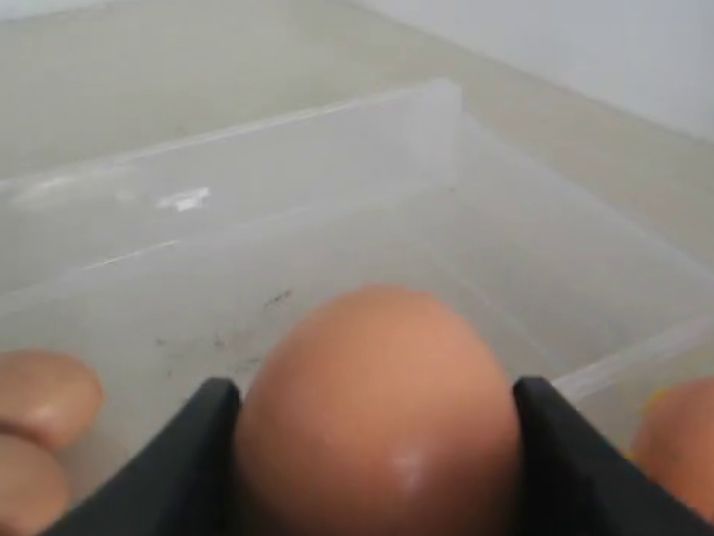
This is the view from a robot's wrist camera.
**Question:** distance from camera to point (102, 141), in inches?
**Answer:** 21.9 in

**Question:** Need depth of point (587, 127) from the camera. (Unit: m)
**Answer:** 0.557 m

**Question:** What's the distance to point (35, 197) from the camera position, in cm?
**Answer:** 38.2 cm

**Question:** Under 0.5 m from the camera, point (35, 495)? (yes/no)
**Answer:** yes

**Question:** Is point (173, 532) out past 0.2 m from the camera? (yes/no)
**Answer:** no

